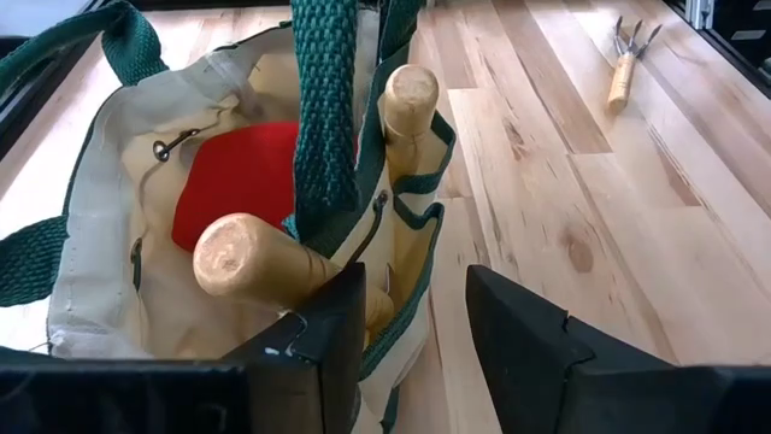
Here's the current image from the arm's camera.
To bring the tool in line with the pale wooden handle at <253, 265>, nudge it left.
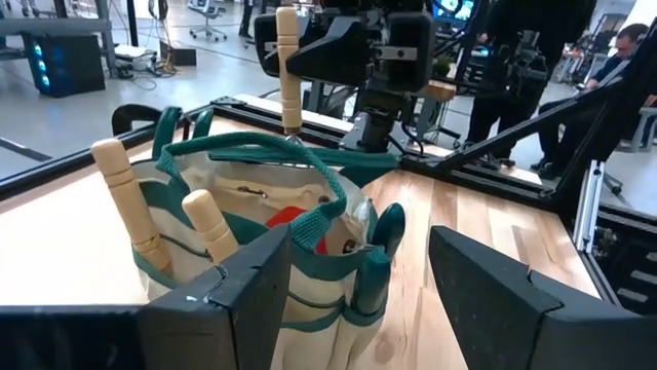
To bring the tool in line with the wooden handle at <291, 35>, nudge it left.
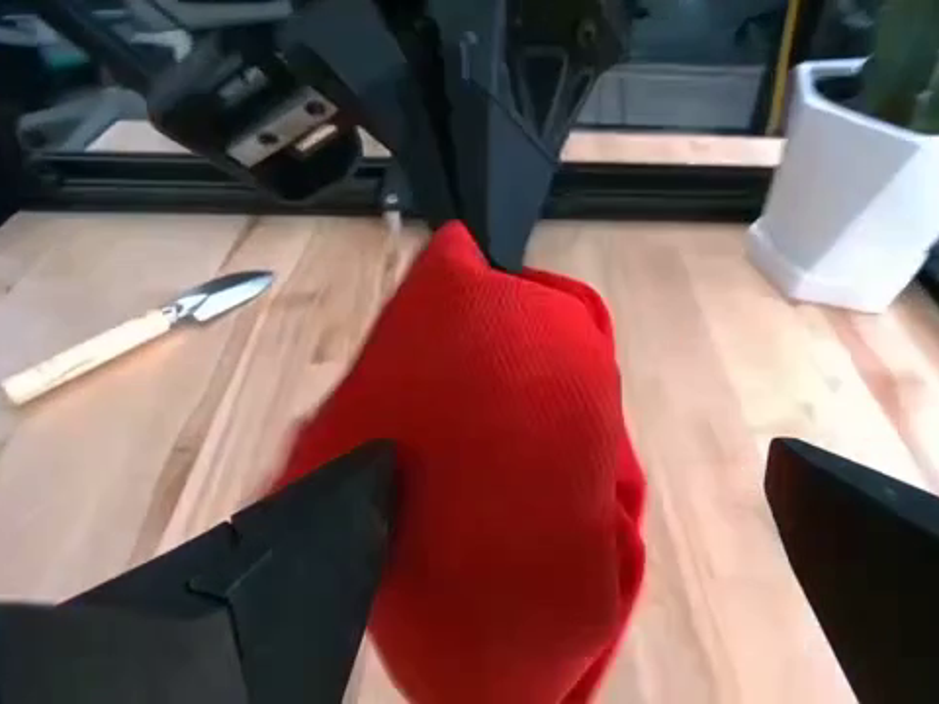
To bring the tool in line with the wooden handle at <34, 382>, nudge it left.
